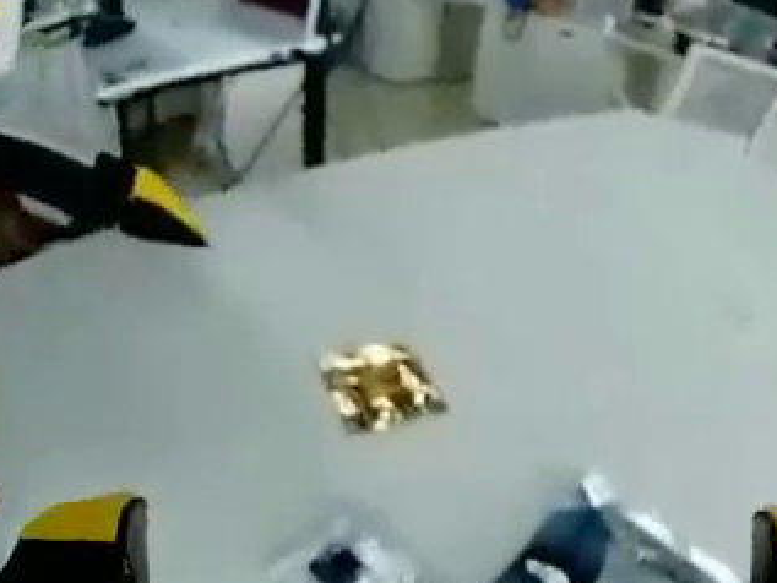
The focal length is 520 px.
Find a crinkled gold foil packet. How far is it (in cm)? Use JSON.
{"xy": [381, 388], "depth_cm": 30.9}
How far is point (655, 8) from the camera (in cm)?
329.8
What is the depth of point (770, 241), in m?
0.565
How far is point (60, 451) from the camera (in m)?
0.223
